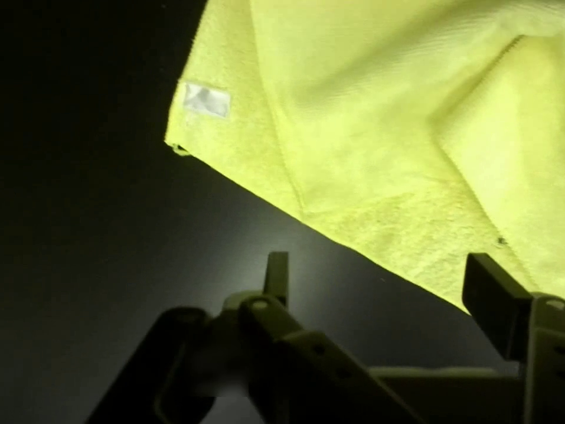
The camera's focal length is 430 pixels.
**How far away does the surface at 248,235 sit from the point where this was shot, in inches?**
I'd say 13.5 in.

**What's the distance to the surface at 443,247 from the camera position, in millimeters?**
Its depth is about 287 mm.

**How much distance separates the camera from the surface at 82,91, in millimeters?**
It's about 328 mm away.

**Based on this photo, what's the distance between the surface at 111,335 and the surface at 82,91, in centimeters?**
The distance is about 21.3 cm.

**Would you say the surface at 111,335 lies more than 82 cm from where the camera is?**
no

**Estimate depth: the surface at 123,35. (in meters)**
I'd say 0.309 m.

